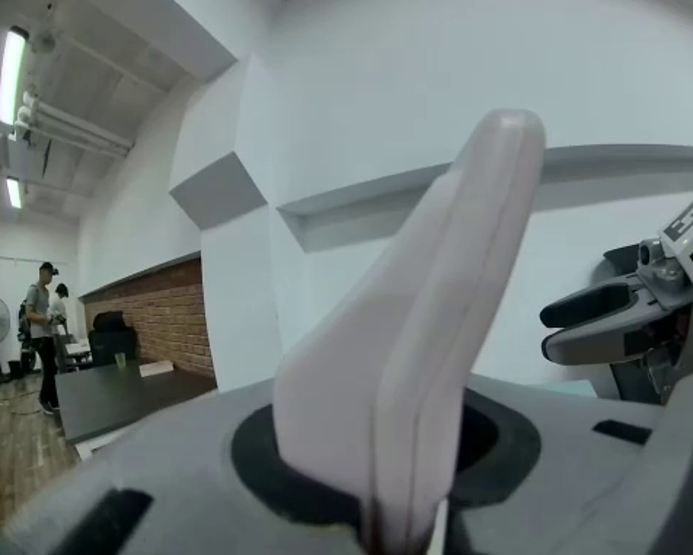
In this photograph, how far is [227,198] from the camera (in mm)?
729

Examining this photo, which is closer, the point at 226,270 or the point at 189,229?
the point at 226,270

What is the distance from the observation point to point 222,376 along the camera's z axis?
0.850m

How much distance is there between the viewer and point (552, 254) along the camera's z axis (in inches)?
20.48

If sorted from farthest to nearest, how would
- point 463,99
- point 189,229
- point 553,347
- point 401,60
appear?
point 189,229 > point 401,60 > point 463,99 > point 553,347

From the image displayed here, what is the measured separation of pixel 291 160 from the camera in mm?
717

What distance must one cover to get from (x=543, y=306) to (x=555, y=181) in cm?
43.3

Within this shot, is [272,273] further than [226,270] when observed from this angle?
No

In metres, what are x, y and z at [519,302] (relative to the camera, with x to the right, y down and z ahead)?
(0.544, 0.092, 0.574)

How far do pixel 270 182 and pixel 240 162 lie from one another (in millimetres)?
135

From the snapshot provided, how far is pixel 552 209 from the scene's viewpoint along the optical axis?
510mm

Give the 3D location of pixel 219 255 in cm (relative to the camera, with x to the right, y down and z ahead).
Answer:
(-51.0, -7.9, 83.1)

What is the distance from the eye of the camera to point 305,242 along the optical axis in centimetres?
87.9

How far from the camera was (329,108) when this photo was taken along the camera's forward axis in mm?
659

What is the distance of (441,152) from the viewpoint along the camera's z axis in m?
0.513

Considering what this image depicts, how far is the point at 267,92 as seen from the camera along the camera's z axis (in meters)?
0.708

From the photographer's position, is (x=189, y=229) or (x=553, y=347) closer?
(x=553, y=347)

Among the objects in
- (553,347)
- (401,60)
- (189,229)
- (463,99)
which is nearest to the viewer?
(553,347)

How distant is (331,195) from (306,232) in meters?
0.231

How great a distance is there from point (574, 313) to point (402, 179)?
0.573 m

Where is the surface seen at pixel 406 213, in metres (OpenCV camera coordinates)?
(0.206, -0.221, 0.712)

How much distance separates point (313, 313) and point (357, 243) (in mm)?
323

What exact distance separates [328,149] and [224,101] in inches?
18.28
